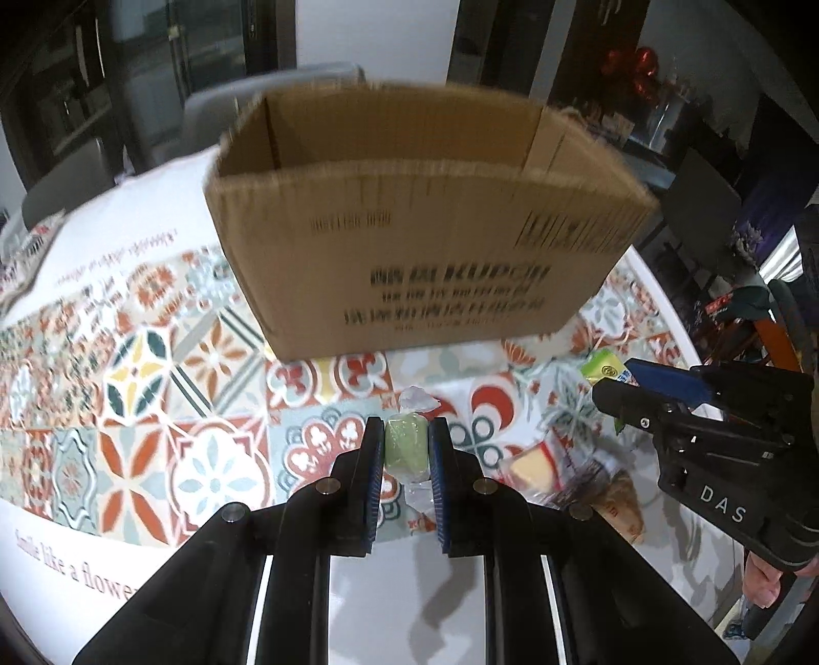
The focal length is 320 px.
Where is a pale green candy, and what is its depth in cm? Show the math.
Position in the image: (405, 442)
Edge pixels: (407, 413), (407, 482)
Span in the image = 482 − 413 = 69 px
True span ≈ 2.8 cm
Distance = focal length × true span / span in the image = 320 × 2.8 / 69 = 13.0 cm
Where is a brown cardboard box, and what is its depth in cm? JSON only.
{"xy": [376, 218], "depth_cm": 11.8}
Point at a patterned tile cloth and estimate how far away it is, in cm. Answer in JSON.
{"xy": [149, 407], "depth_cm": 19.1}
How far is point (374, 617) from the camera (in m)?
0.143
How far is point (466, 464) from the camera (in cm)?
9.0
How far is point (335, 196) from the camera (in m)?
0.105
